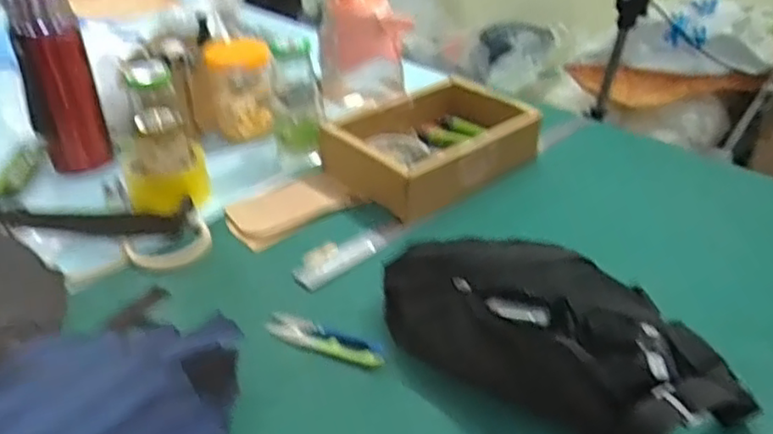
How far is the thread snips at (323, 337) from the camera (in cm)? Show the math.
Opposite edges: (265, 322), (385, 361)
Physical size ≈ 11.6 cm
Size in the image = √((385 - 265)² + (361 - 322)²) = 126 px
Focal length ≈ 670 px
Depth = focal length × physical size / size in the image = 670 × 11.6 / 126 = 61.7 cm
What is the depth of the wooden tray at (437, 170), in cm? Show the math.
Opposite edges: (338, 181), (536, 109)
Physical size ≈ 27.3 cm
Size in the image = √((536 - 338)² + (181 - 109)²) = 211 px
Depth = focal length × physical size / size in the image = 670 × 27.3 / 211 = 86.7 cm
